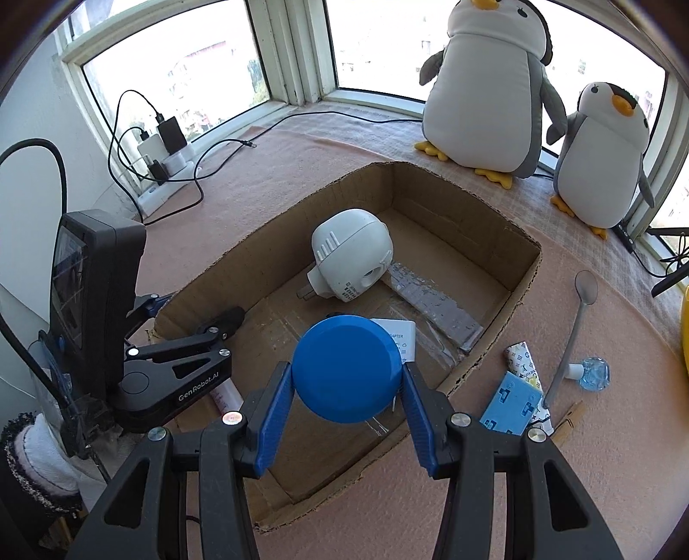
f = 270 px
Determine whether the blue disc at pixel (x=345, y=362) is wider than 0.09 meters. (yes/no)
no
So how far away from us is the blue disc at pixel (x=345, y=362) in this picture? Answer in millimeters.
110 millimeters
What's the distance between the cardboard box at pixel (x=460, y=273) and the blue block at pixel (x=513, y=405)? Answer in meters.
0.121 meters
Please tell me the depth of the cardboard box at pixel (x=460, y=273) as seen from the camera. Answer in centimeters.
22.0 centimeters
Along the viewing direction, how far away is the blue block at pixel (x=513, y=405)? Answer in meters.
0.151 meters
